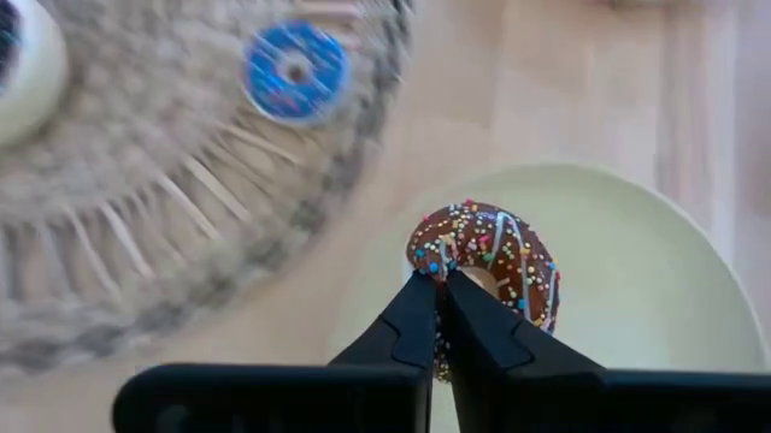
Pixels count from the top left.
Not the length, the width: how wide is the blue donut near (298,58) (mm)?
55 mm

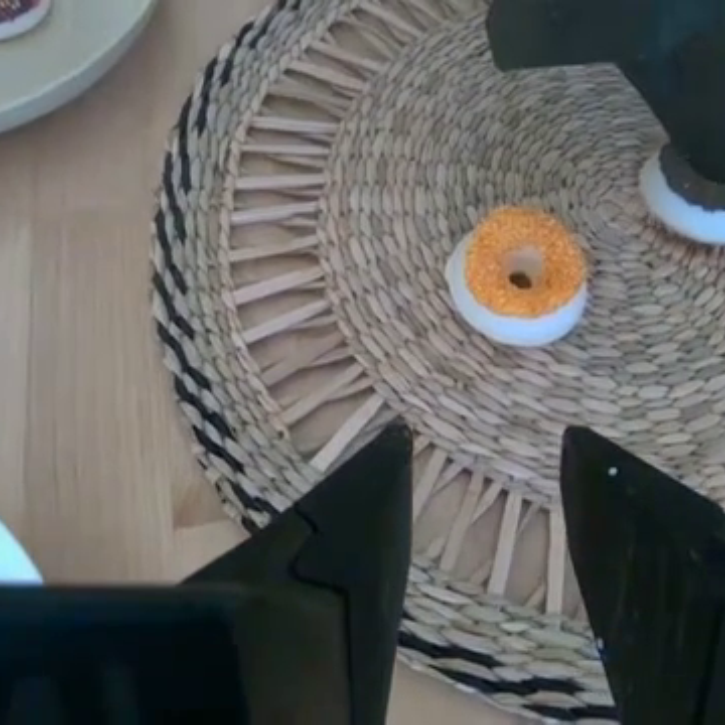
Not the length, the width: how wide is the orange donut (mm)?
41 mm

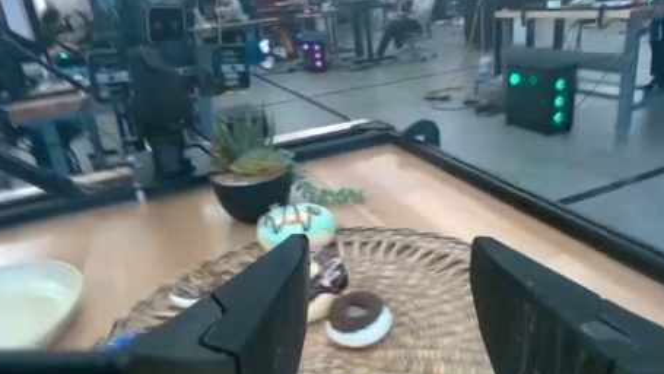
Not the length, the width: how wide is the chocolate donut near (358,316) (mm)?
48 mm

